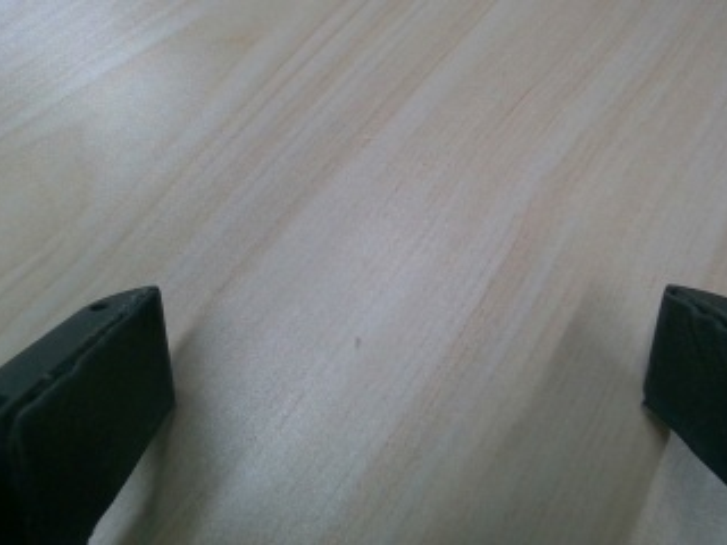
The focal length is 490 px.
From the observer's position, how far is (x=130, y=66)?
13.8cm

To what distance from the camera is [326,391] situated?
0.321ft

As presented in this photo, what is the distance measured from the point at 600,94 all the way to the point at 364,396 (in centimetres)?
10.5

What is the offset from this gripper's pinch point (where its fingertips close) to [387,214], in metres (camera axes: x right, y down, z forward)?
(-0.003, -0.021, 0.003)

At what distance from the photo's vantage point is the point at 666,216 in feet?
0.38

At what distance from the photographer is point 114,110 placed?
0.429ft

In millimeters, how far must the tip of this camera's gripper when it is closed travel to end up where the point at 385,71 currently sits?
68

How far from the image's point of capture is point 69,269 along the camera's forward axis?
0.11 m

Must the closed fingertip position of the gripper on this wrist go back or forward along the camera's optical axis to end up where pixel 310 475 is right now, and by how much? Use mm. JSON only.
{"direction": "back", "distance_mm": 23}

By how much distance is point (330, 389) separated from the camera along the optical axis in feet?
0.32

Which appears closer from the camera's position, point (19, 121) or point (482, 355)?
point (482, 355)

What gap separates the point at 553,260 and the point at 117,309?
89 millimetres

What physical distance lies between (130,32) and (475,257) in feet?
0.40

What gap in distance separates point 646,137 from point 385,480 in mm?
108

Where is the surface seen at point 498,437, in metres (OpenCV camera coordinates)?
(0.026, 0.031, 0.094)

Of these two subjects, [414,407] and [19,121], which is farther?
[19,121]

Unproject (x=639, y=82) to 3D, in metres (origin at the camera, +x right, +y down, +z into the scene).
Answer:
(0.077, -0.053, 0.137)

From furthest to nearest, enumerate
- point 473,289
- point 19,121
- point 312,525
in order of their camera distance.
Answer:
point 19,121 > point 473,289 > point 312,525

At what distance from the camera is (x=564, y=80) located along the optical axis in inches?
5.39

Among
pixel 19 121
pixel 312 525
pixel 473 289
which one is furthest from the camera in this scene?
pixel 19 121

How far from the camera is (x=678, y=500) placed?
0.293 feet

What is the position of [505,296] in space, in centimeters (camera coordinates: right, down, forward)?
(3.1, 0.5, 10.7)

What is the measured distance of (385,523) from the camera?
3.44 inches

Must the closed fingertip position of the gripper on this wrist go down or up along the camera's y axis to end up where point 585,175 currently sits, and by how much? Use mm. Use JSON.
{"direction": "up", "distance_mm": 31}
